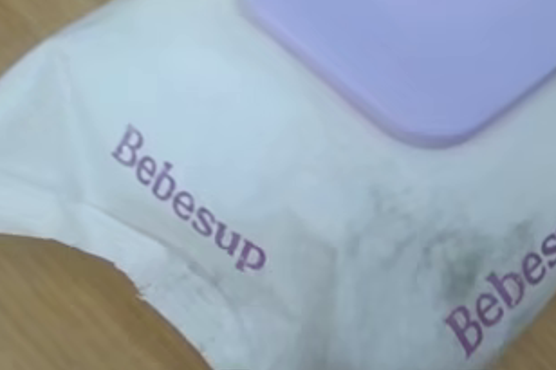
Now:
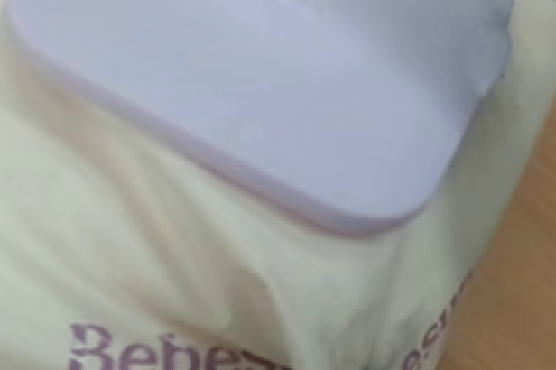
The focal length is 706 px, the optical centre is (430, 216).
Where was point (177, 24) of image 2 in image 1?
out of view
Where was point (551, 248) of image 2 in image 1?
out of view
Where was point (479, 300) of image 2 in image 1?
out of view
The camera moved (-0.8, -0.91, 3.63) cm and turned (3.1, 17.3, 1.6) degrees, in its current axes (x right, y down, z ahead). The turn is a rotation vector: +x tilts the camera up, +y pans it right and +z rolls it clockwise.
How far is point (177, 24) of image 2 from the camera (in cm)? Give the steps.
Match in image 1: out of view, so can't triangulate
Depth ≈ 11.3 cm
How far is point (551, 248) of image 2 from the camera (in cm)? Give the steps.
Match in image 1: out of view, so can't triangulate
Depth ≈ 23.6 cm
